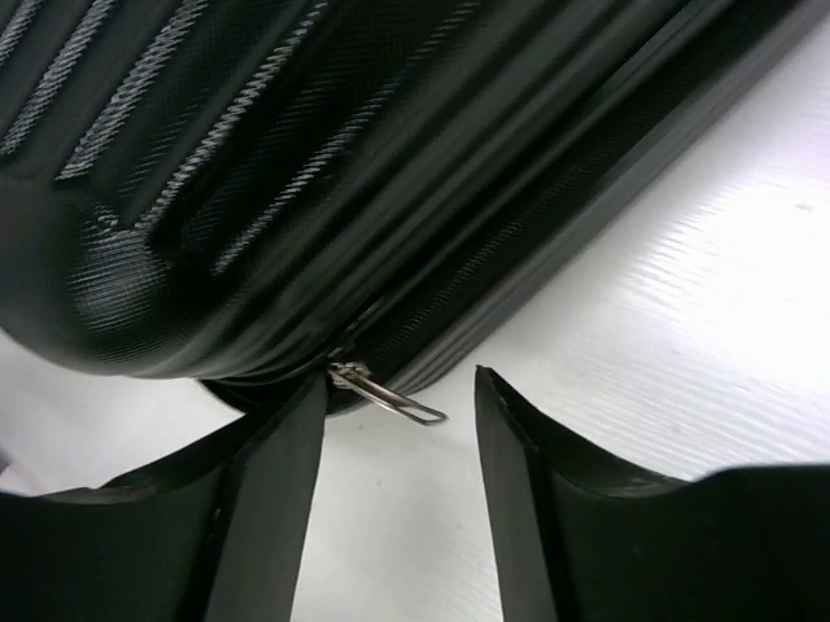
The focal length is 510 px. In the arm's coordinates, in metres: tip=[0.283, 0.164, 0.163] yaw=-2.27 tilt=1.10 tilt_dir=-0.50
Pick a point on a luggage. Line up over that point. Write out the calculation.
Luggage: pixel (263, 197)
Spot straight below the gripper: (504, 394)
Offset right in the image ≈ -0.012 m
Offset up in the image ≈ 0.039 m
Image right, in the arm's axes = (cos(yaw), sin(yaw)) = (cos(-2.27), sin(-2.27)) = (-0.644, -0.765)
Image up, in the arm's axes = (-sin(yaw), cos(yaw)) = (0.765, -0.644)
Move = offset right × image right + offset up × image up = -0.012 × (-0.644, -0.765) + 0.039 × (0.765, -0.644) = (0.038, -0.016) m
New position = tip + move = (0.283, 0.164) + (0.038, -0.016) = (0.321, 0.148) m
Length of the move = √(0.038² + (-0.016)²) = 0.041 m
Lined up already (within 0.02 m)? 0.041 ≥ 0.02, so no
